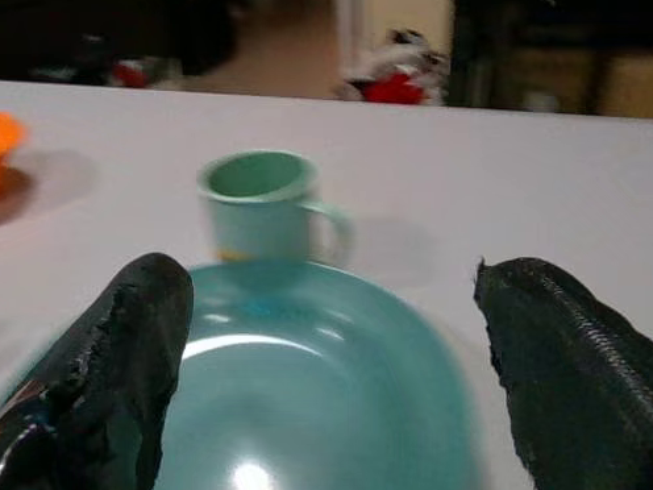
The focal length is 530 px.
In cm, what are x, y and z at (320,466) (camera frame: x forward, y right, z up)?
(25.0, -0.3, -10.3)

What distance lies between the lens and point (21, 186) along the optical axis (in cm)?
53.5

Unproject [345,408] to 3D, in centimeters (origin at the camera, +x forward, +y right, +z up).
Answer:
(27.5, 1.0, -8.4)

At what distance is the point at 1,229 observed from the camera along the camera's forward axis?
1.519 ft

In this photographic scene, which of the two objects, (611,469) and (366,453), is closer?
(611,469)

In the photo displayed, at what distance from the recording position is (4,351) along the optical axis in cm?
32.7

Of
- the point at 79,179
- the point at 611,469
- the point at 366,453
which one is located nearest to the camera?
the point at 611,469

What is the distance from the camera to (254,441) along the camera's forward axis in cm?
26.2

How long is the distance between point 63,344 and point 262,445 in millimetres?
212

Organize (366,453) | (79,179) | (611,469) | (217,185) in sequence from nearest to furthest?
(611,469)
(366,453)
(217,185)
(79,179)

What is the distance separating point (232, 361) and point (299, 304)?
54 mm

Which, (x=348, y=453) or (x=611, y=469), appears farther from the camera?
(x=348, y=453)

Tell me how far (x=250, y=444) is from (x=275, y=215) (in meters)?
0.133

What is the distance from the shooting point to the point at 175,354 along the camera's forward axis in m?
0.091

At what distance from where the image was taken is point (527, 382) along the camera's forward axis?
0.279 feet

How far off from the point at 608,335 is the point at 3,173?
0.637 metres

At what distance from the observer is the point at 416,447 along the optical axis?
0.813 feet

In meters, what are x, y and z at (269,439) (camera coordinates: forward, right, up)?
(0.263, -0.028, -0.095)

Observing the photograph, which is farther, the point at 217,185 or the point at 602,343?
the point at 217,185

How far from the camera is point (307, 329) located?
0.320m

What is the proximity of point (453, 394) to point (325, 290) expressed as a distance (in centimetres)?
10.3

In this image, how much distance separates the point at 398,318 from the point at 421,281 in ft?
0.226

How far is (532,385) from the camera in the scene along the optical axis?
0.083 metres
